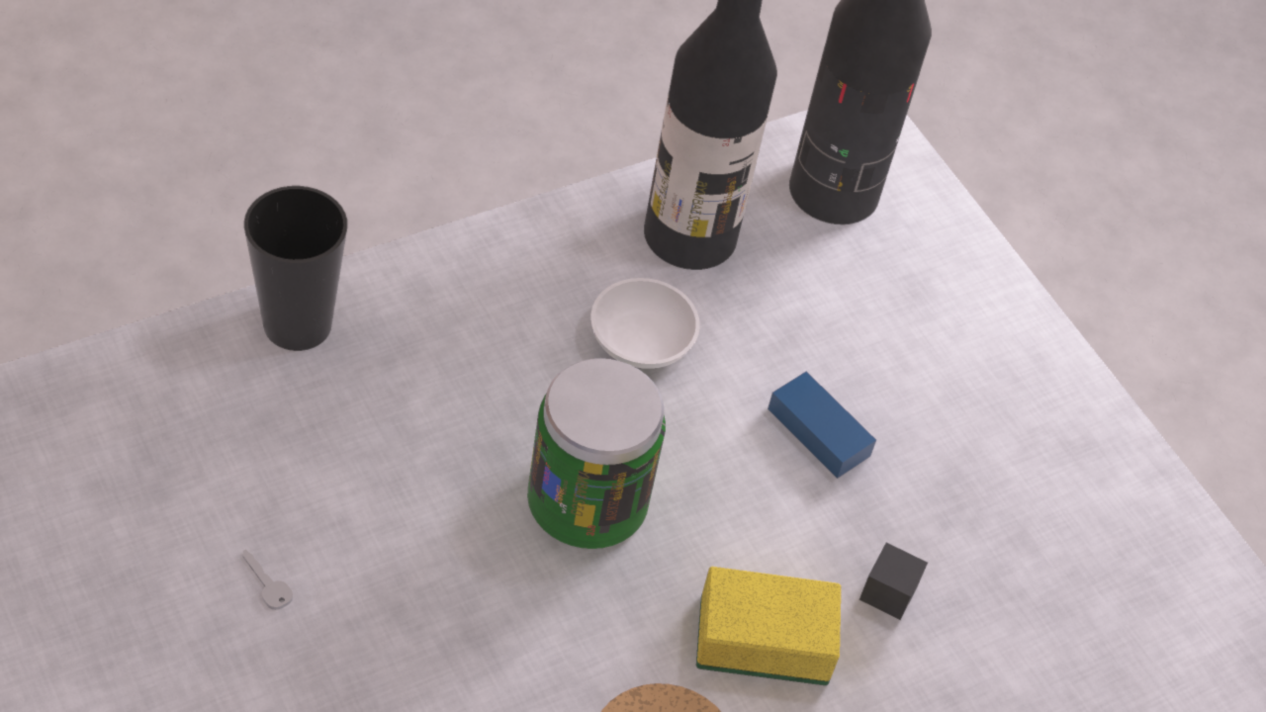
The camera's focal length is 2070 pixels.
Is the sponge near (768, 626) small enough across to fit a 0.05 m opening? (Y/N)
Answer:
N
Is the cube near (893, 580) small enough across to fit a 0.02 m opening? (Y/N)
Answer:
N
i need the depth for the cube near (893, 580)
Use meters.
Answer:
1.44 m
